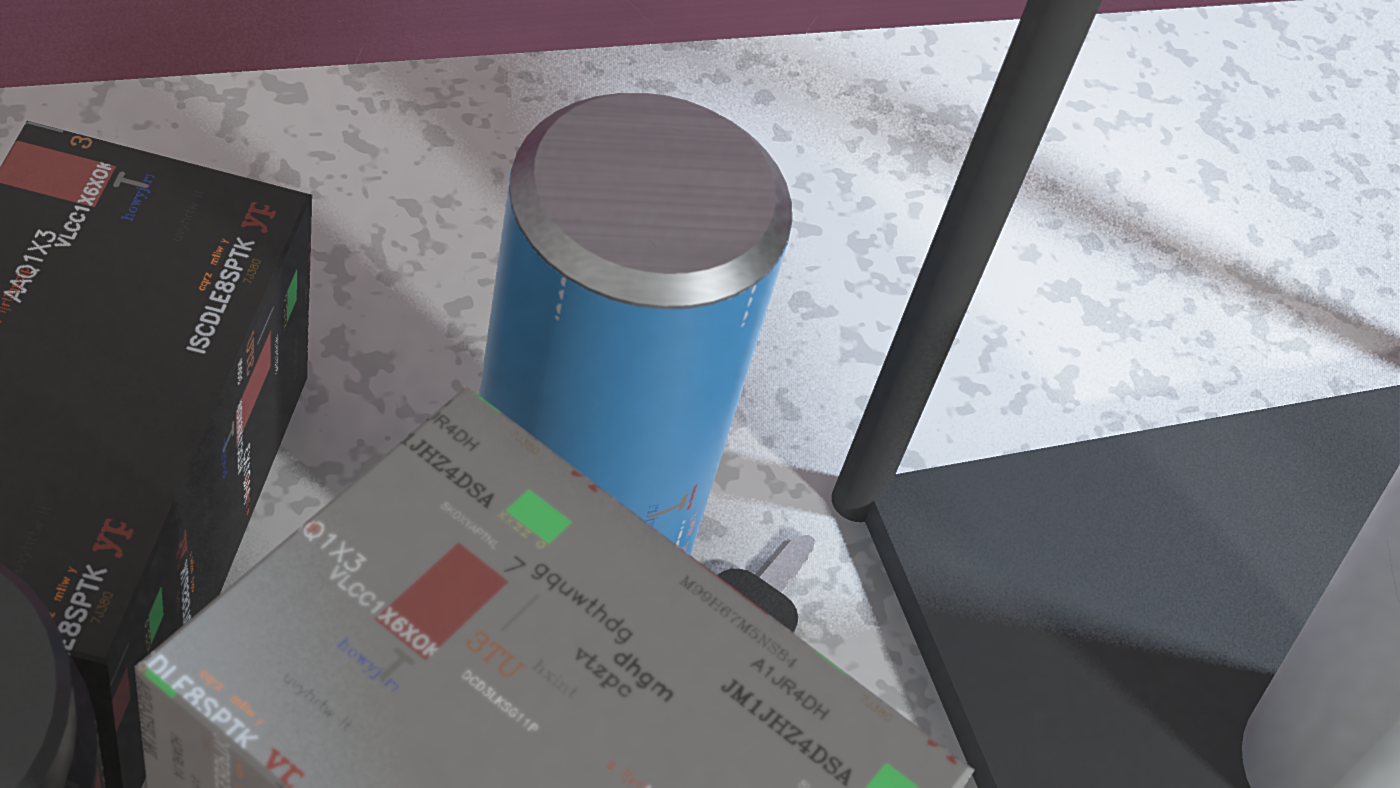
Is the can @ (635, 294) or is the point at (262, 539) the farther one from the camera? Tell me briefly. Probably the point at (262, 539).
Is the point at (105, 737) or is the point at (1253, 770) the farther one from the camera? Tell me briefly. Probably the point at (1253, 770).
Is the point at (1366, 682) or is the point at (833, 679) the farther one from the camera? Tell me briefly. Probably the point at (1366, 682).
Is the point at (1158, 567) or is the point at (136, 719) the farther one from the camera? Tell me briefly. Probably the point at (1158, 567).
